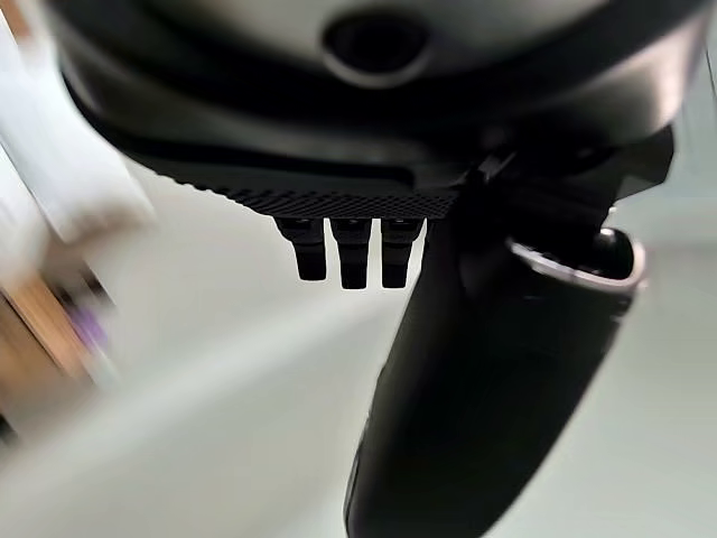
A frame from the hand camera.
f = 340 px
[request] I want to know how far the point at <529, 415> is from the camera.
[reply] 6.2 cm.
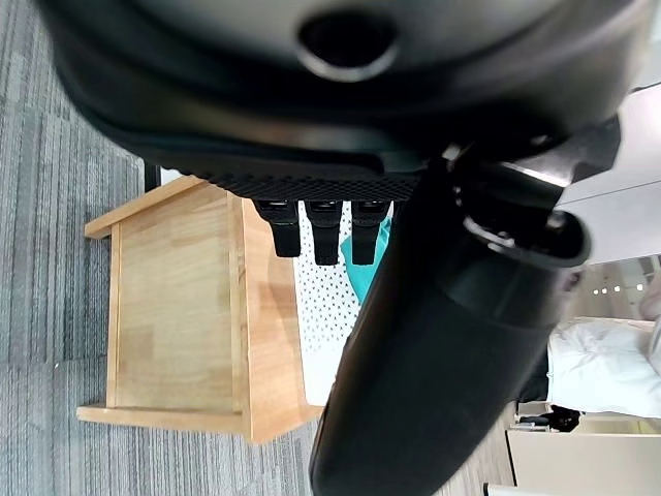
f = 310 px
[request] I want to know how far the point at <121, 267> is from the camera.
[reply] 59.3 cm.
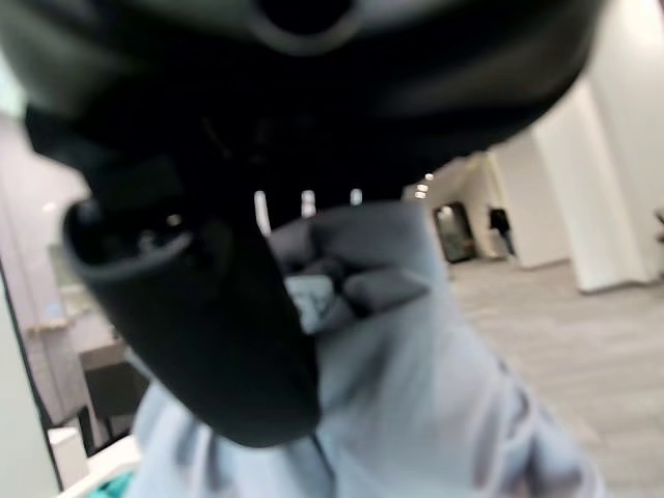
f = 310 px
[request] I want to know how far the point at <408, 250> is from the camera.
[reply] 10.7 cm.
